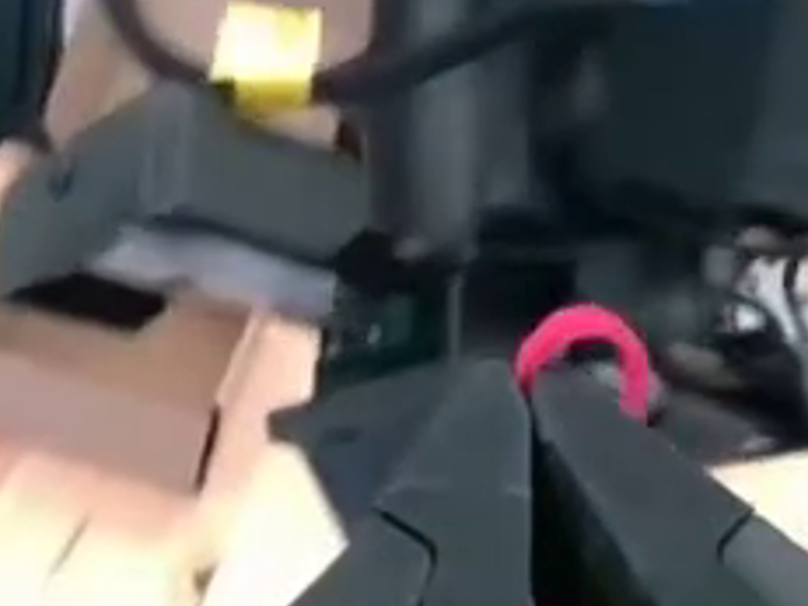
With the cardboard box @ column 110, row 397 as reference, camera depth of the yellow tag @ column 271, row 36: closer.
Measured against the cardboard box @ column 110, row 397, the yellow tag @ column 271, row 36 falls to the right in the image.
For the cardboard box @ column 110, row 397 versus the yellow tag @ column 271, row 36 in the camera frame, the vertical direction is down.
